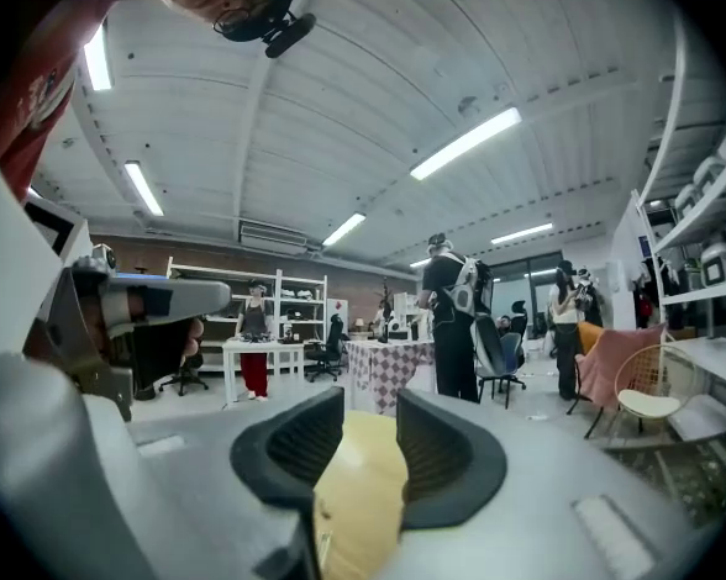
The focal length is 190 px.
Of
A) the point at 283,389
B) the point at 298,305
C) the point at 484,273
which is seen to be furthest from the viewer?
the point at 298,305

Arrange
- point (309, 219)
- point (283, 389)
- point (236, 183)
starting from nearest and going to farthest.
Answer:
1. point (236, 183)
2. point (283, 389)
3. point (309, 219)

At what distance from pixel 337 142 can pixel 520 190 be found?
2.698m

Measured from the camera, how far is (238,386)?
7.136ft

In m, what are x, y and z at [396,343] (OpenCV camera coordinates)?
(0.323, 0.512, 1.698)

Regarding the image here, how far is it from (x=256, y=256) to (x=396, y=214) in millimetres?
2965

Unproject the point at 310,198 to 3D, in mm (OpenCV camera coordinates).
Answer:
(-799, -1402, 2616)

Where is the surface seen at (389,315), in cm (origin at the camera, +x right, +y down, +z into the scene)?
(42.9, 41.0, 294.8)

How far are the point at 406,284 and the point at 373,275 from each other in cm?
140.5

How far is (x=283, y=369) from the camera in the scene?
3.384 m

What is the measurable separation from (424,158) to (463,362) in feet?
6.039

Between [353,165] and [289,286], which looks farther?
[289,286]

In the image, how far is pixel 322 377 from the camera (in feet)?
9.888

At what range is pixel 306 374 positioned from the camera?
308.0 centimetres

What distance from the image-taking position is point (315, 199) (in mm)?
2661

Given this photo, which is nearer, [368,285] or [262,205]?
[262,205]

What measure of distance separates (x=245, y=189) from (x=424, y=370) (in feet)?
10.819

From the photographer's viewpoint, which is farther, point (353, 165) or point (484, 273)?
point (353, 165)

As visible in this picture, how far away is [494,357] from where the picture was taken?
41.58 inches

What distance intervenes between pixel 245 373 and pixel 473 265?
107.48 inches

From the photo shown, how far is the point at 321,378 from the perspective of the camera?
2946 millimetres

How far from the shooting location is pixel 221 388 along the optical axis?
2036mm

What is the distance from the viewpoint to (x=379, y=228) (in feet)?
11.971
